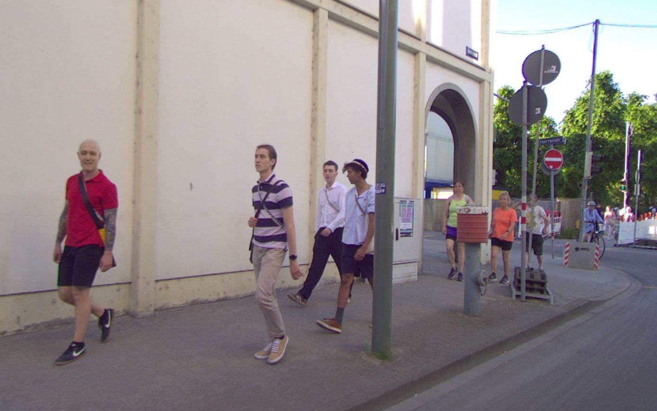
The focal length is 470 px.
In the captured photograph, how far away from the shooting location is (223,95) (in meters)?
5.93

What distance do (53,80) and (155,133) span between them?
1.11 m

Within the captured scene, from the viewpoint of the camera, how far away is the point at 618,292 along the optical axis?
8.90 m

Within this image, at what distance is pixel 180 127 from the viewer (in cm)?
549

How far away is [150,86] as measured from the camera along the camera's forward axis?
506cm

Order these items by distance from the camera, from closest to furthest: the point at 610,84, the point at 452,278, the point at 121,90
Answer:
the point at 121,90, the point at 452,278, the point at 610,84

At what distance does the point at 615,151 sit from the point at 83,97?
3441 cm

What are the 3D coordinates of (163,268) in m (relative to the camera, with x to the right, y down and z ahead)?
(-1.92, 0.70, 5.34)

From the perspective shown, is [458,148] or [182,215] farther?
[458,148]

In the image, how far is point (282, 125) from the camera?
6.68 meters

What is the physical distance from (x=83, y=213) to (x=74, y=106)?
1333 mm

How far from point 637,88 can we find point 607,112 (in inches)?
386

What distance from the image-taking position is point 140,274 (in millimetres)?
4996

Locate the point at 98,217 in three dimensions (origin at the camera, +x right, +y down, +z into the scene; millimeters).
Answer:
(-1970, 97, 3889)

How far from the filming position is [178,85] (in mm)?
5452

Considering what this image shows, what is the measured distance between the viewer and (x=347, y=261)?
5.21 metres

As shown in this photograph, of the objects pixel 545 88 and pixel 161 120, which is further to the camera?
pixel 545 88

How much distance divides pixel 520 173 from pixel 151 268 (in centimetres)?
4248

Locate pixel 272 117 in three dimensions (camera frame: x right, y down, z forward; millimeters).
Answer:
(-784, -1181, 6550)

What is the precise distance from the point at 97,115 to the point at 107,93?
26 centimetres

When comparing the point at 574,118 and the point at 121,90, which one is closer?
the point at 121,90

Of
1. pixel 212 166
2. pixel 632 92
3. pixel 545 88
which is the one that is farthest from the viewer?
pixel 632 92

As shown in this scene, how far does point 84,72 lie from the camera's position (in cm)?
464
